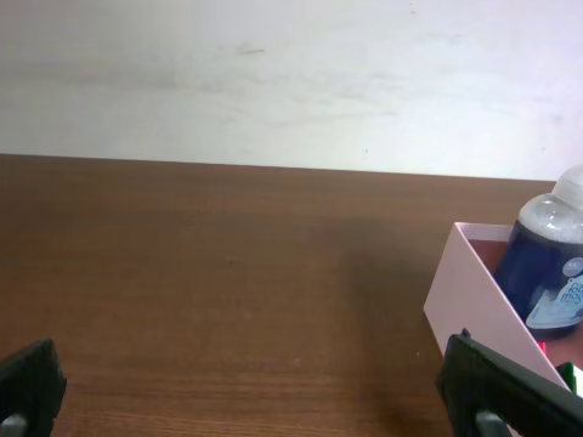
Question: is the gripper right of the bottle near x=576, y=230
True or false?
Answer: false

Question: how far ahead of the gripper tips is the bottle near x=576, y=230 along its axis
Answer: Roughly 15.4 cm ahead of the tips.

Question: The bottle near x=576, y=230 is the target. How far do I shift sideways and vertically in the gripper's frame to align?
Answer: It's 20.8 cm right and 4.5 cm down in the gripper's frame.

